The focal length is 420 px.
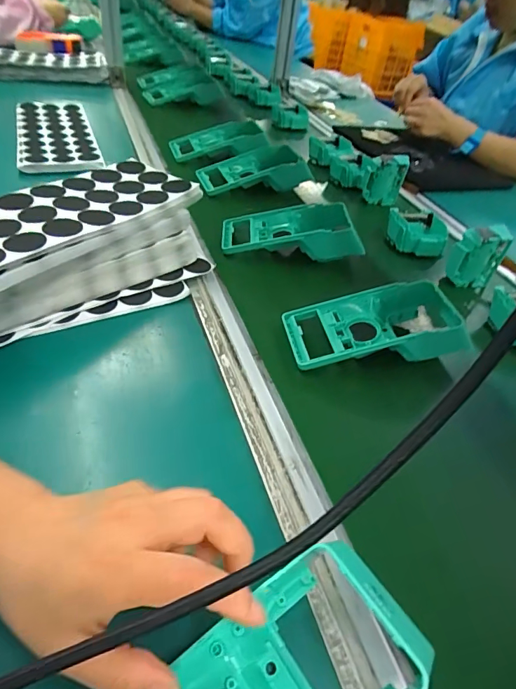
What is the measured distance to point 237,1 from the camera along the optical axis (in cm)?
153.3

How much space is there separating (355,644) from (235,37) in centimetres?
212.5

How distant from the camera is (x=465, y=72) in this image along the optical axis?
0.910 meters

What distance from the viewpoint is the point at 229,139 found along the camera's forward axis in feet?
2.500

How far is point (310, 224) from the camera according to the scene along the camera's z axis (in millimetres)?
594

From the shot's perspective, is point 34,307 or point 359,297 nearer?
point 34,307

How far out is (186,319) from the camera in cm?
45.7

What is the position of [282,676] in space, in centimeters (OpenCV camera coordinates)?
(1.4, 18.1, 23.0)

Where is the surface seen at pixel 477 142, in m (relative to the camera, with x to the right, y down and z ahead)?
(0.460, -0.425, 0.885)

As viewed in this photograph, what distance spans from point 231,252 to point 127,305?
17.0cm

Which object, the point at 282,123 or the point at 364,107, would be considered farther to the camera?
the point at 364,107

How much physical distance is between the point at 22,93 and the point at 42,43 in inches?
7.60

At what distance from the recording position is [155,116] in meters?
1.067

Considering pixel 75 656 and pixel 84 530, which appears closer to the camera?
pixel 75 656

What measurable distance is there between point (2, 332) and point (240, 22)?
1.803 metres

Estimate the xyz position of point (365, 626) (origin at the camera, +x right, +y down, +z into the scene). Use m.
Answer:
(0.066, 0.173, 0.259)

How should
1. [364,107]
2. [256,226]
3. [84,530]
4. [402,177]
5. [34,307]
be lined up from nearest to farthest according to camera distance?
1. [84,530]
2. [34,307]
3. [256,226]
4. [402,177]
5. [364,107]

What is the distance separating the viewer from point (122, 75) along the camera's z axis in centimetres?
105.0

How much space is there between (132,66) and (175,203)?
3.437 feet

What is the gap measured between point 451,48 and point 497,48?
11.7cm

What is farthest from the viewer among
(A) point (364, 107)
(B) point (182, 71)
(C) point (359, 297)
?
(A) point (364, 107)

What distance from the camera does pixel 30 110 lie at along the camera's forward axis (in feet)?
2.630

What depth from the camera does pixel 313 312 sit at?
0.461 metres
